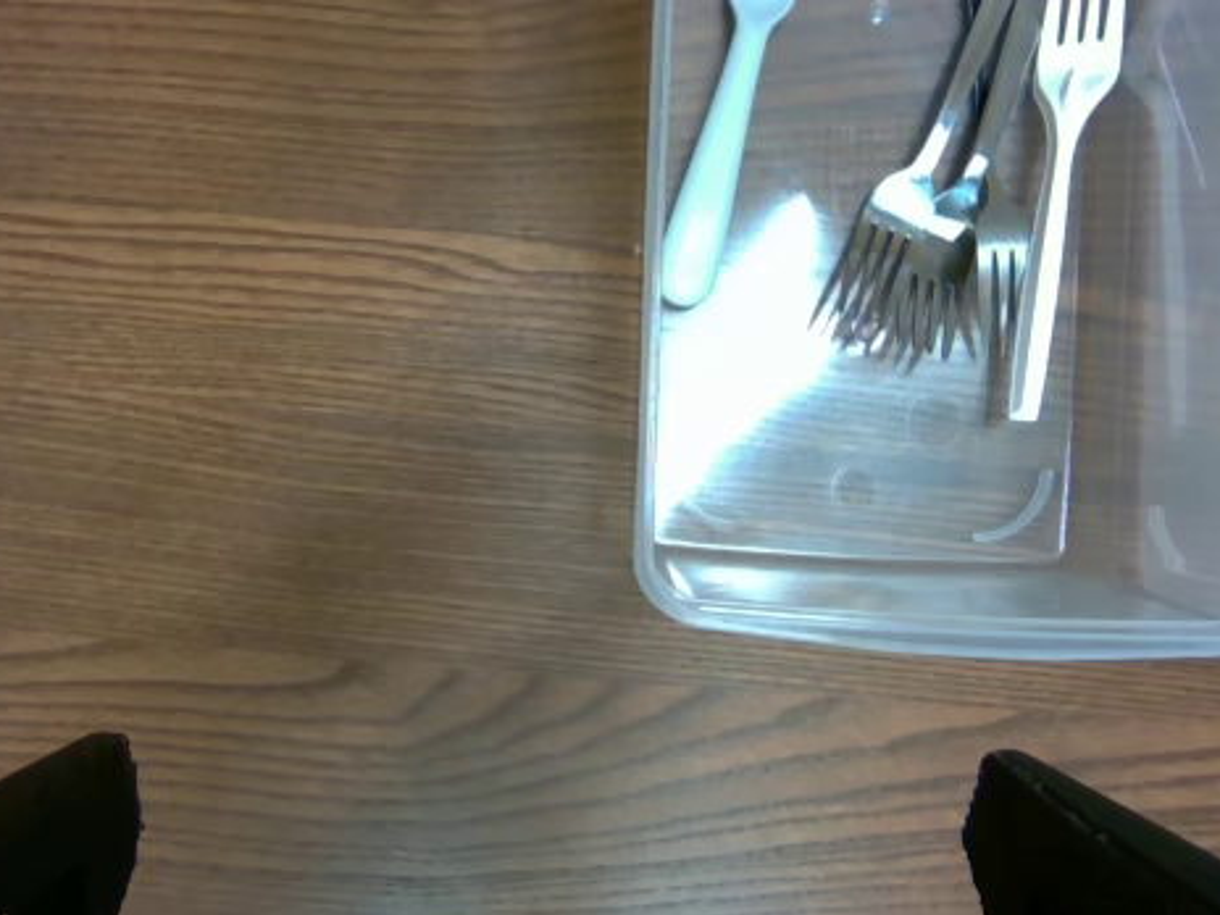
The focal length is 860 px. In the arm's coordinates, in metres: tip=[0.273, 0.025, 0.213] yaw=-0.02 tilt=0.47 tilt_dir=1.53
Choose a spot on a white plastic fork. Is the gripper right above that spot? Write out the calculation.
White plastic fork: at (1076, 67)
Spot straight below the gripper: (548, 578)
Gap right in the picture ≈ 0.191 m
Gap up in the picture ≈ 0.190 m
Picture right, in the arm's axes = (cos(yaw), sin(yaw)) = (cos(-0.02), sin(-0.02)) = (1.000, -0.020)
Picture up, in the arm's axes = (-sin(yaw), cos(yaw)) = (0.020, 1.000)
Move = gap right · picture right + gap up · picture up = 0.191 · (1.000, -0.020) + 0.190 · (0.020, 1.000) = (0.195, 0.186) m
Target = tip + move = (0.273, 0.025) + (0.195, 0.186) = (0.468, 0.211) m
Distance to move = √(0.195² + 0.186²) = 0.269 m
Lined up (within 0.02 m)? 0.269 ≥ 0.02, so no
